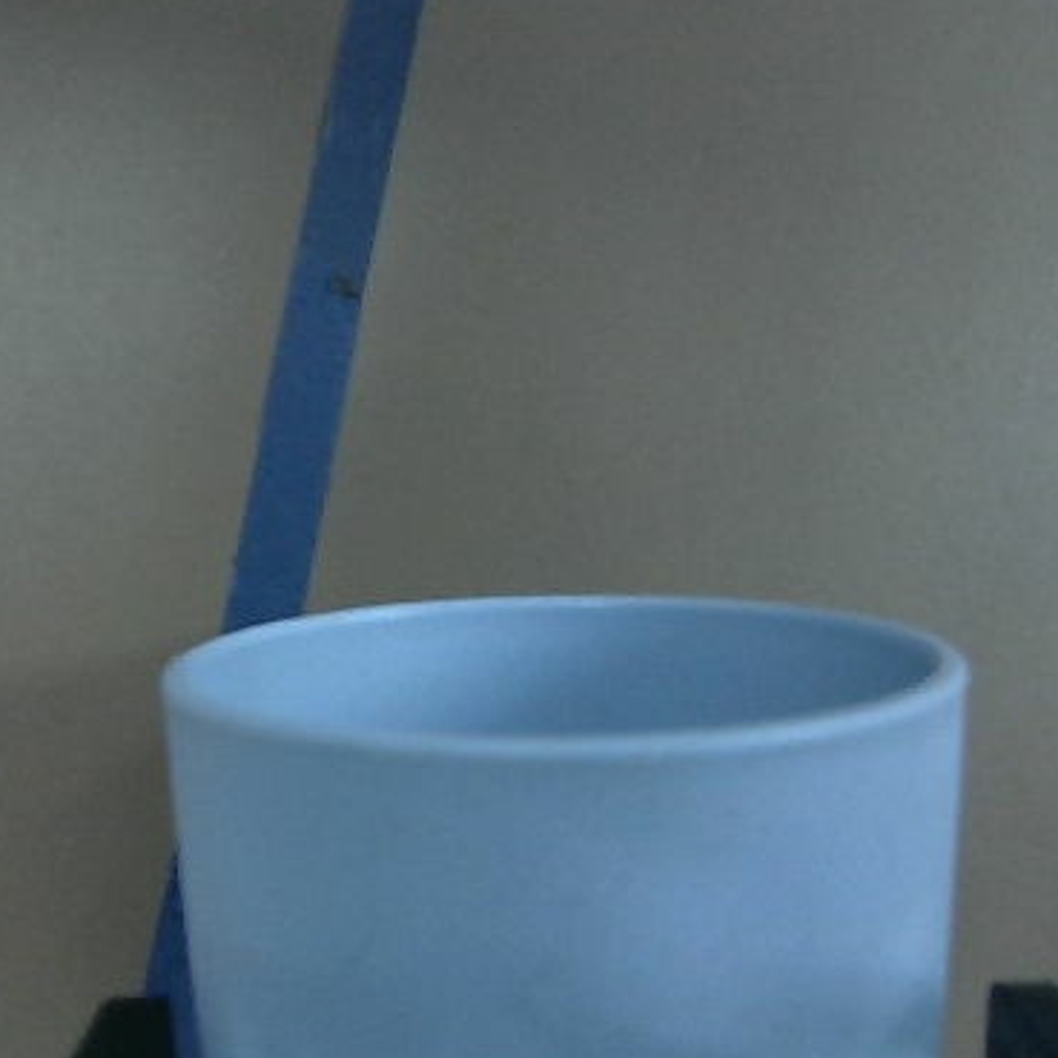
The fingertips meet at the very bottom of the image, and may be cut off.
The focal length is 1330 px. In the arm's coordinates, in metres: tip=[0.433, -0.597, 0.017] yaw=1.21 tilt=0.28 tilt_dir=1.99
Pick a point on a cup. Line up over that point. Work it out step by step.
Cup: at (572, 913)
Spot straight below the gripper: (572, 1023)
Offset right in the image ≈ -0.013 m
Offset up in the image ≈ 0.023 m
Image right, in the arm's axes = (cos(yaw), sin(yaw)) = (cos(1.21), sin(1.21)) = (0.353, 0.936)
Image up, in the arm's axes = (-sin(yaw), cos(yaw)) = (-0.936, 0.353)
Move = offset right · image right + offset up · image up = -0.013 · (0.353, 0.936) + 0.023 · (-0.936, 0.353) = (-0.026, -0.004) m
Target = tip + move = (0.433, -0.597) + (-0.026, -0.004) = (0.407, -0.601) m
Distance to move = √((-0.026)² + (-0.004)²) = 0.026 m
Lined up before the move (within 0.02 m)? 0.026 ≥ 0.02, so no
